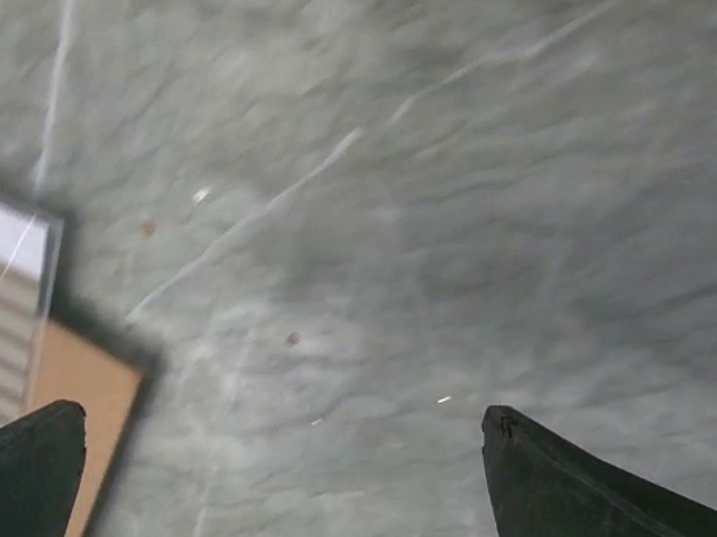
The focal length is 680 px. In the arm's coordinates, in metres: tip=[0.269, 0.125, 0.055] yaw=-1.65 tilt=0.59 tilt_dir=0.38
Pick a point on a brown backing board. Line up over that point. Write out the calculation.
Brown backing board: pixel (85, 378)
Where the gripper would land: (333, 341)
Error right in the image ≈ -0.073 m
Error up in the image ≈ -0.015 m
Image right, in the arm's axes = (cos(yaw), sin(yaw)) = (cos(-1.65), sin(-1.65)) = (-0.079, -0.997)
Image up, in the arm's axes = (-sin(yaw), cos(yaw)) = (0.997, -0.079)
Move = error right × image right + error up × image up = -0.073 × (-0.079, -0.997) + (-0.015) × (0.997, -0.079) = (-0.009, 0.074) m
Target = tip + move = (0.269, 0.125) + (-0.009, 0.074) = (0.260, 0.199) m
Distance to move = √((-0.009)² + 0.074²) = 0.075 m
Already lined up (within 0.02 m)? 0.075 ≥ 0.02, so no
